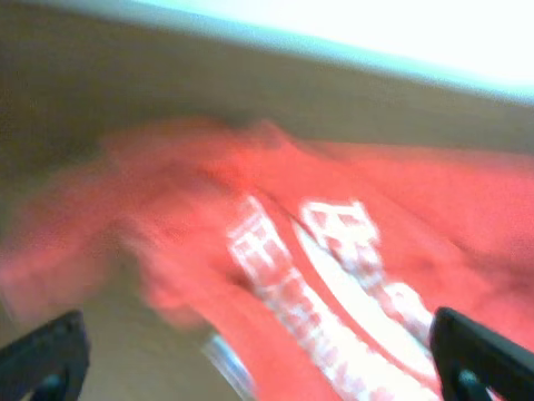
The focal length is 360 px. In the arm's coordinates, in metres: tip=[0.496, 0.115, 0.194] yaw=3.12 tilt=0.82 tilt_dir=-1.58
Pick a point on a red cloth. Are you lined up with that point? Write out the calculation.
Red cloth: pixel (480, 227)
Spot straight below the gripper: (263, 336)
Gap right in the image ≈ 0.190 m
Gap up in the image ≈ 0.090 m
Image right, in the arm's axes = (cos(yaw), sin(yaw)) = (cos(3.12), sin(3.12)) = (-1.000, 0.022)
Image up, in the arm's axes = (-sin(yaw), cos(yaw)) = (-0.022, -1.000)
Move = gap right × image right + gap up × image up = 0.190 × (-1.000, 0.022) + 0.090 × (-0.022, -1.000) = (-0.192, -0.086) m
New position = tip + move = (0.496, 0.115) + (-0.192, -0.086) = (0.304, 0.029) m
Distance to move = √((-0.192)² + (-0.086)²) = 0.210 m
Lined up (within 0.02 m)? 0.210 ≥ 0.02, so no
